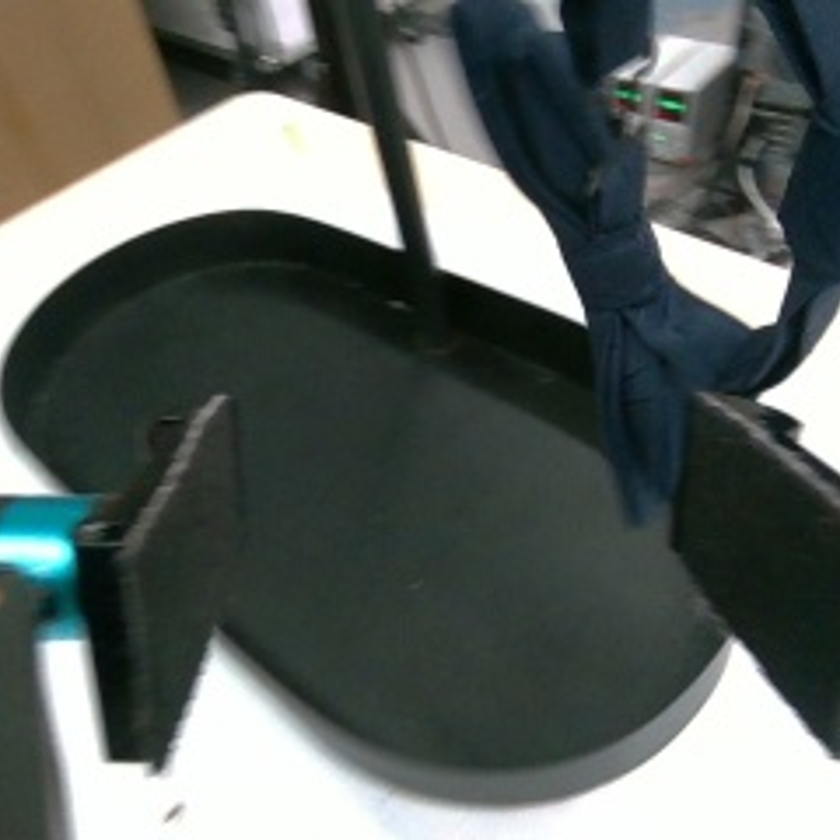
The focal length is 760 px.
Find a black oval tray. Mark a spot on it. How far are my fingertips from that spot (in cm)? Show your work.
Where the fingertips would meet: at (440, 463), depth ≈ 11.2 cm
Black oval tray: at (477, 624), depth ≈ 22.0 cm
Ahead = object depth - fingertip depth = 22.0 - 11.2 = 10.8 cm
Right of the fingertips ≈ 1.9 cm
Down from the fingertips ≈ 5.3 cm
Straight-line distance = √(ahead² + right² + down²) = √(10.8² + 1.9² + 5.3²) = 12.2 cm
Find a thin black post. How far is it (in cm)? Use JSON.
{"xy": [369, 85], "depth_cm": 21.7}
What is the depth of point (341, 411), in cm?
29.0
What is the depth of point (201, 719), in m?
0.22
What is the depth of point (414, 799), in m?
0.20
